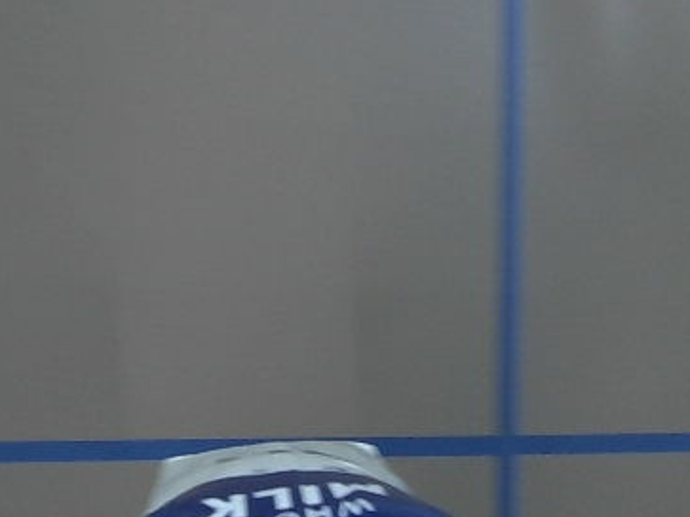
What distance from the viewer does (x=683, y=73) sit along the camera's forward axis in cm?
52.3

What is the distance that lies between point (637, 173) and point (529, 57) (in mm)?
87

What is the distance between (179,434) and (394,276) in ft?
0.447

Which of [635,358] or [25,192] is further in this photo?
[635,358]

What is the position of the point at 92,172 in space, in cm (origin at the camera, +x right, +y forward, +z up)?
(-12.6, 43.5, 4.3)

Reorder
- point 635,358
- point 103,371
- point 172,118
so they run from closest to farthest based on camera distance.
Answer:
point 103,371, point 172,118, point 635,358

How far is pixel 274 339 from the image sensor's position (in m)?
0.442

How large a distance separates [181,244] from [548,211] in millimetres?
197

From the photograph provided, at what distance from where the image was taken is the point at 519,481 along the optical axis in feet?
1.510

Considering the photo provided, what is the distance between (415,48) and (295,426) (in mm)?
211

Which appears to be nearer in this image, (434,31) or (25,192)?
(25,192)

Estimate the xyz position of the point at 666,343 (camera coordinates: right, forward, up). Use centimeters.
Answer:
(17.2, 49.3, -4.6)

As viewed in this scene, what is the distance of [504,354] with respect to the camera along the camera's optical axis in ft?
1.541

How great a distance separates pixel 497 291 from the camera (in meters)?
0.474

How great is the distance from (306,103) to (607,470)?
24.8cm

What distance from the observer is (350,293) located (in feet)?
1.494

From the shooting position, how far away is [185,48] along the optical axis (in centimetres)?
45.7

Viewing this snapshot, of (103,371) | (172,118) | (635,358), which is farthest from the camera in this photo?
(635,358)

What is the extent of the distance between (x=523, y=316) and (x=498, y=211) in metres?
0.057

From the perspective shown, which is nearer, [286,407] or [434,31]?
[286,407]

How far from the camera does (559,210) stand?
0.491m

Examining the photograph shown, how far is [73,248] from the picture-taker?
0.426 meters

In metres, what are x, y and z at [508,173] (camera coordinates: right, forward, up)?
(0.087, 0.487, 0.045)
